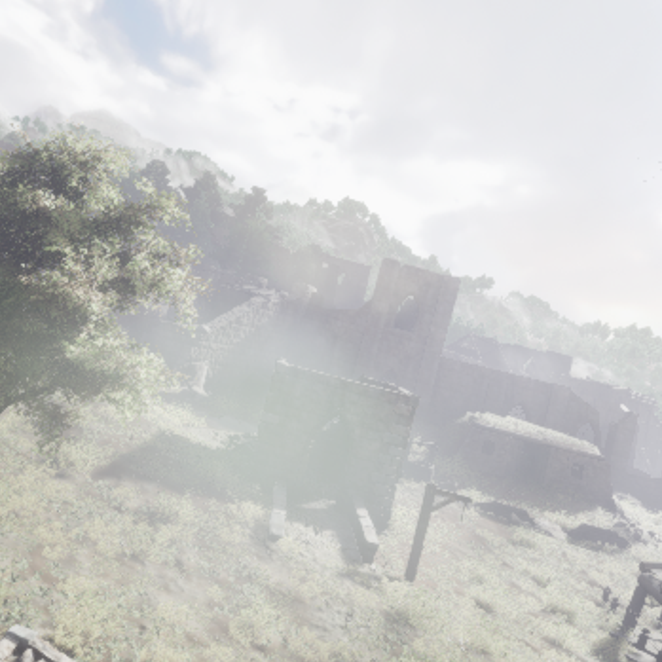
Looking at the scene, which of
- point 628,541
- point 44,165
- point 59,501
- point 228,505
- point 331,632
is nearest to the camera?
point 44,165

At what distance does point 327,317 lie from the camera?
1799 inches

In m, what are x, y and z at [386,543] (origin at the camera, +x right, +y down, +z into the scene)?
(2.09, 8.34, 24.30)

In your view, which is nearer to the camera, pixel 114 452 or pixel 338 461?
pixel 114 452

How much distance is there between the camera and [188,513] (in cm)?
1857

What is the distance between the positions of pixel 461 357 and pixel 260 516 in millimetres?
59189

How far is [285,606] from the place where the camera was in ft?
52.3

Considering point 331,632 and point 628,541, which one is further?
point 628,541

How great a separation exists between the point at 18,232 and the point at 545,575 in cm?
2453

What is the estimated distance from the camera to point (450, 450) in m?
38.9

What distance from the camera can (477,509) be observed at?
32571 mm

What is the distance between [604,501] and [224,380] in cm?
2455

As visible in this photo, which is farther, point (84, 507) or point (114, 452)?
point (114, 452)

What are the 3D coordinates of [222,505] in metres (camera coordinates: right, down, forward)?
(-3.58, 5.71, 19.90)

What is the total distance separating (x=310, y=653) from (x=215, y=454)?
12839 millimetres

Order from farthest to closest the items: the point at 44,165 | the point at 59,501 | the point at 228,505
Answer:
the point at 228,505 > the point at 59,501 > the point at 44,165

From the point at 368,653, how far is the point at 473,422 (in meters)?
25.3

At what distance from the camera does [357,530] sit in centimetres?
2225

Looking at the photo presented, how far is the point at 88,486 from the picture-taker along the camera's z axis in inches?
745

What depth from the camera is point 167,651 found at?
12623mm

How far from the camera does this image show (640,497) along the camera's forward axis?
46969mm

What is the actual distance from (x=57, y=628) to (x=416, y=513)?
1953 cm

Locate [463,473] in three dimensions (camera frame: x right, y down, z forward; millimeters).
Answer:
(7691, 8359, 36473)
